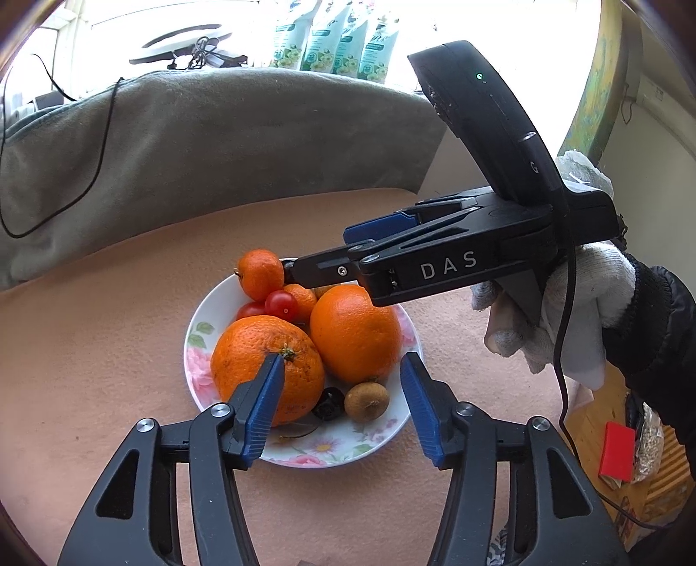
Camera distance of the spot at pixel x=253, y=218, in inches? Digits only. 12.3
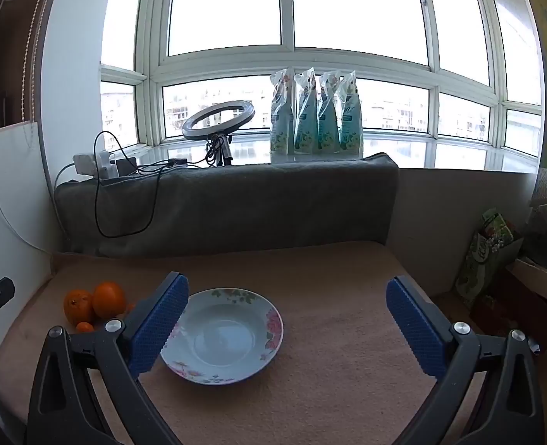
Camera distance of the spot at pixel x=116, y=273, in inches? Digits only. 17.7
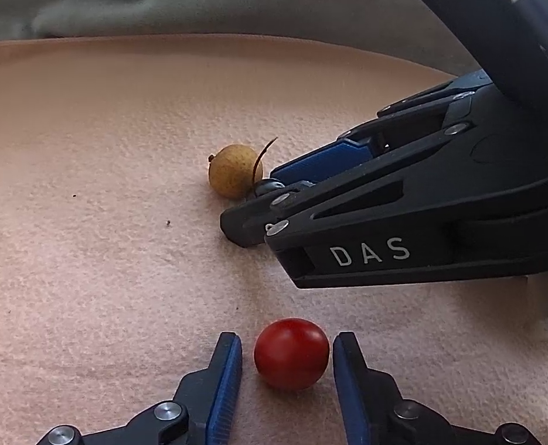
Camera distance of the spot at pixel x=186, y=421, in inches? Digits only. 2.9
